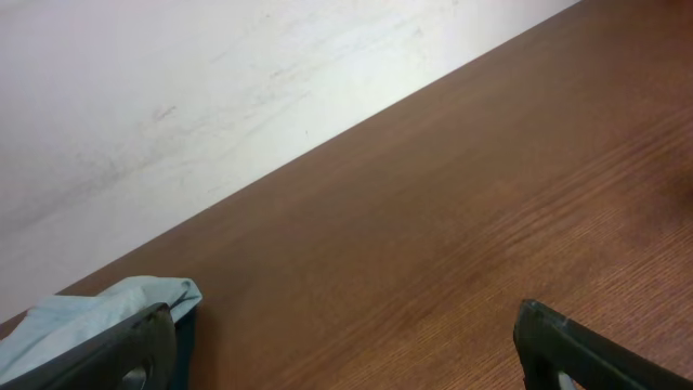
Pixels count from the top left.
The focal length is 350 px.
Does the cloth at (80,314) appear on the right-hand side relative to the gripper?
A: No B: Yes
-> A
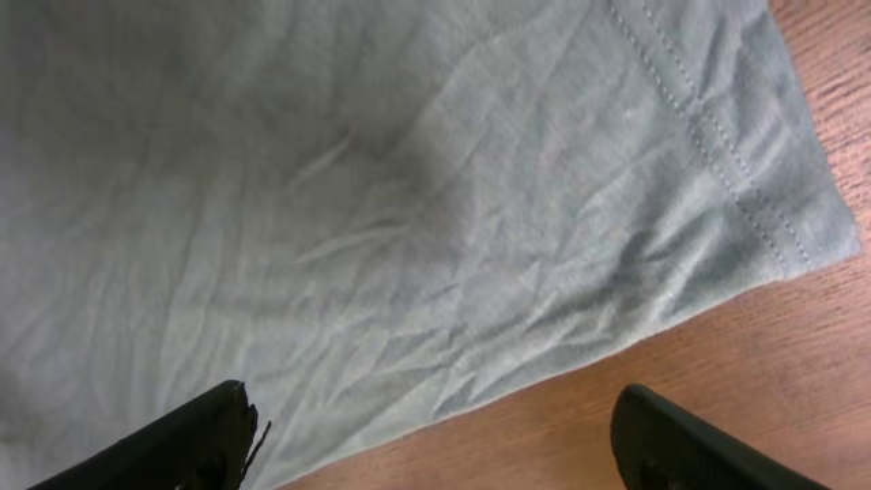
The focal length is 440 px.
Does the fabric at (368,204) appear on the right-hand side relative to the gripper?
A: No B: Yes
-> A
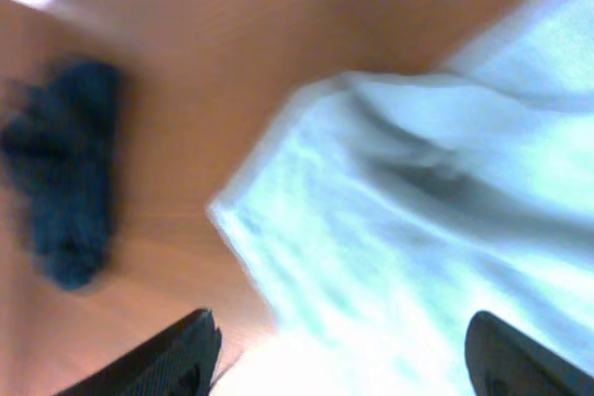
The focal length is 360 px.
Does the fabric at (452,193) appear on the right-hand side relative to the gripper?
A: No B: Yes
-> B
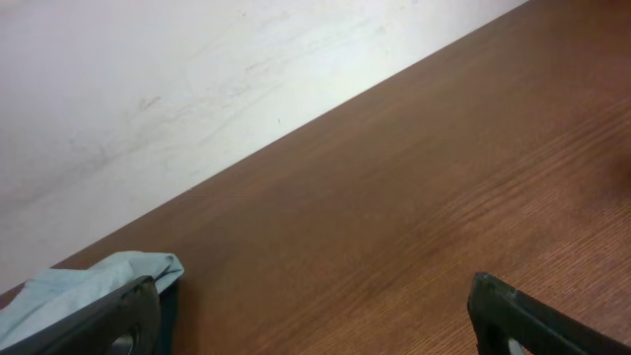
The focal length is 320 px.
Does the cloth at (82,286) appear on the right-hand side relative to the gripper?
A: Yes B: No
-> B
